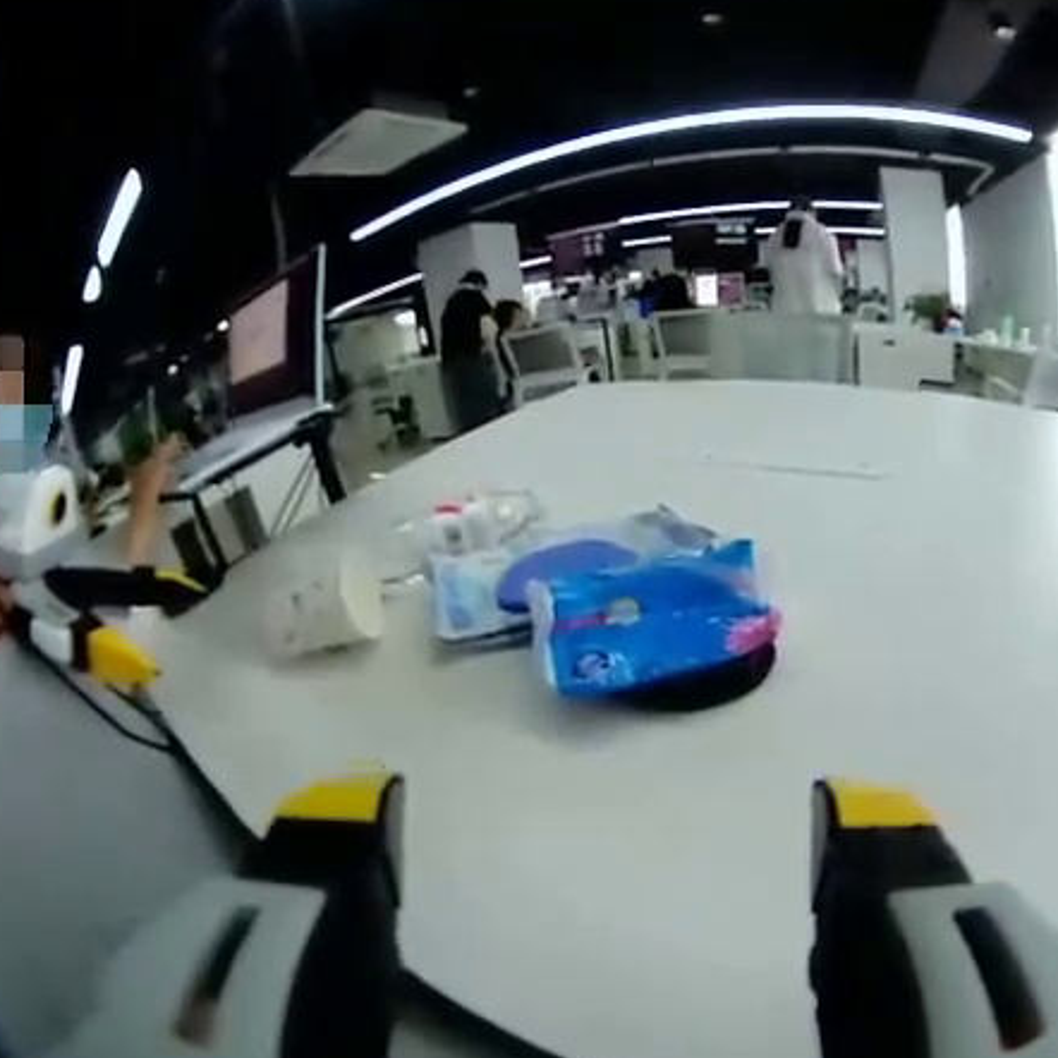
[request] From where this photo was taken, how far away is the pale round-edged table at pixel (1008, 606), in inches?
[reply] The pale round-edged table at pixel (1008, 606) sits 10.9 in from the camera.
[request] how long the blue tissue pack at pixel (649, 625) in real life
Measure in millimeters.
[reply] Physically, the blue tissue pack at pixel (649, 625) is about 134 mm in length.
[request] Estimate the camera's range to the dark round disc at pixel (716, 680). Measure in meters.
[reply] Along the camera's viewing axis, the dark round disc at pixel (716, 680) is 0.261 m out.
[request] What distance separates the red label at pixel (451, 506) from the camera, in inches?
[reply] Seen from the camera, the red label at pixel (451, 506) lies at a depth of 16.8 in.
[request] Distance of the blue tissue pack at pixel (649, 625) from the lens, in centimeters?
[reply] Looking through the camera, the blue tissue pack at pixel (649, 625) is about 27.6 cm away.
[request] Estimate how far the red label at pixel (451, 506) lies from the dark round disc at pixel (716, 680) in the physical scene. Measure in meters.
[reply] The estimated distance from the red label at pixel (451, 506) to the dark round disc at pixel (716, 680) is 0.280 m.
